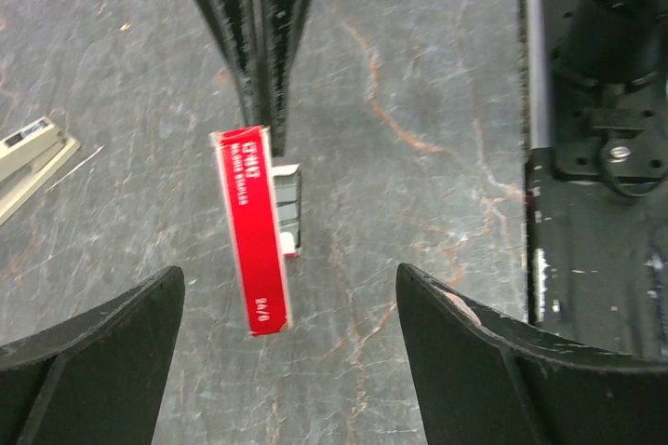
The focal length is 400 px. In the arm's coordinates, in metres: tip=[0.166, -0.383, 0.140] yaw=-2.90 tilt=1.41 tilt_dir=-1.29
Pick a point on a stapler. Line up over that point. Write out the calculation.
Stapler: at (22, 158)
Going straight down, the gripper lands at: (288, 274)
Gap right in the image ≈ -0.277 m
Gap up in the image ≈ 0.180 m
Image right, in the arm's axes = (cos(yaw), sin(yaw)) = (cos(-2.90), sin(-2.90)) = (-0.971, -0.239)
Image up, in the arm's axes = (-sin(yaw), cos(yaw)) = (0.239, -0.971)
Move = gap right × image right + gap up × image up = -0.277 × (-0.971, -0.239) + 0.180 × (0.239, -0.971) = (0.312, -0.109) m
Target = tip + move = (0.166, -0.383) + (0.312, -0.109) = (0.478, -0.492) m
Distance to move = √(0.312² + (-0.109)²) = 0.330 m
Lined up already (within 0.02 m)? 0.330 ≥ 0.02, so no
